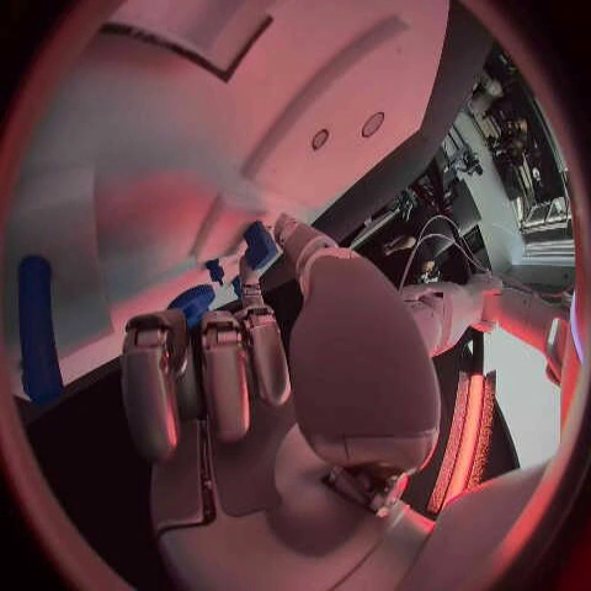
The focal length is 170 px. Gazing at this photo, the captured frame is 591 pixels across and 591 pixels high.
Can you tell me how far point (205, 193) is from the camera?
76 mm

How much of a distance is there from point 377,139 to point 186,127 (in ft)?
0.491

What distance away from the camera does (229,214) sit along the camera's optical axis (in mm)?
98

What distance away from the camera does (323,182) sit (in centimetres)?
13.8

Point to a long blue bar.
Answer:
(38, 325)

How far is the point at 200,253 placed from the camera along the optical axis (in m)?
0.110

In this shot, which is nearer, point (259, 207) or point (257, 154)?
point (257, 154)

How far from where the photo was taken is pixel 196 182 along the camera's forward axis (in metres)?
0.067

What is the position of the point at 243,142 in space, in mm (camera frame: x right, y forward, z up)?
(-23, 64, 58)

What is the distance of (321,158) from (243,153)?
0.061 meters

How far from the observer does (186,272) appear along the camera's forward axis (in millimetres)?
129

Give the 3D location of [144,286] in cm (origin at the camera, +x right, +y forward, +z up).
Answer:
(-11.0, 9.7, 0.6)

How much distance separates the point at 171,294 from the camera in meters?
0.141

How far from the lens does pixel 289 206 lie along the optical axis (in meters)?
0.142

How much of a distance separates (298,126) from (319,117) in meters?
0.013

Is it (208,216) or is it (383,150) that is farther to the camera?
(383,150)

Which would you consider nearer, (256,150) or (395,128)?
(256,150)

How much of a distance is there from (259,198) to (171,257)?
0.070 m
